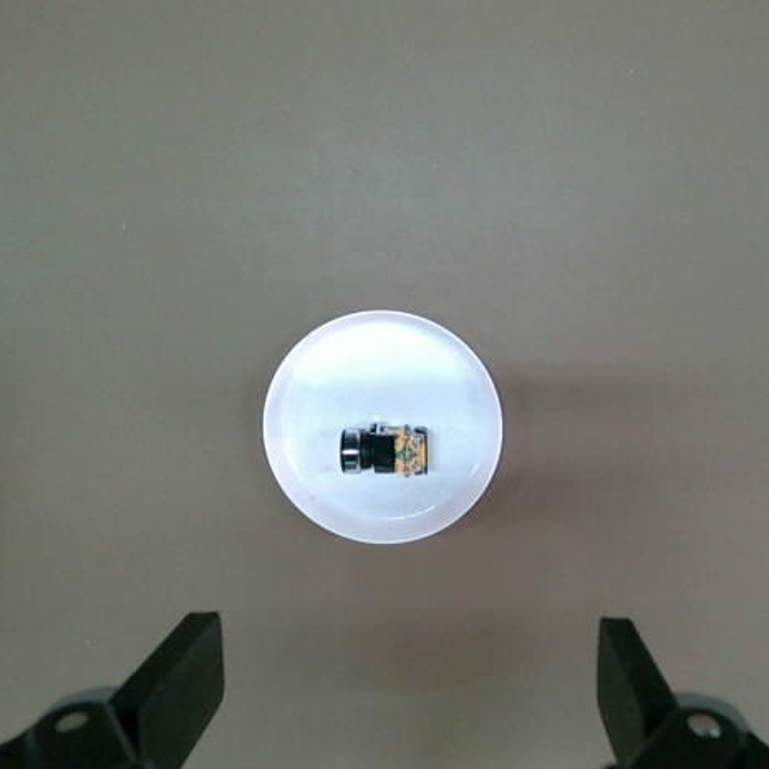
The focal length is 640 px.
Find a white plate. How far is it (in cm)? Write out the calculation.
Pixel: (367, 368)
Endpoints: (264, 427), (501, 427)
Span in pixels = 501 − 264 = 237 px
True span ≈ 18.5 cm
Depth = focal length × true span ÷ span in pixels = 640 × 18.5 ÷ 237 = 50.0 cm
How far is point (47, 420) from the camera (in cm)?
51.0
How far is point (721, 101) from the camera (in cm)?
47.8
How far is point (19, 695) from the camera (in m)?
0.55
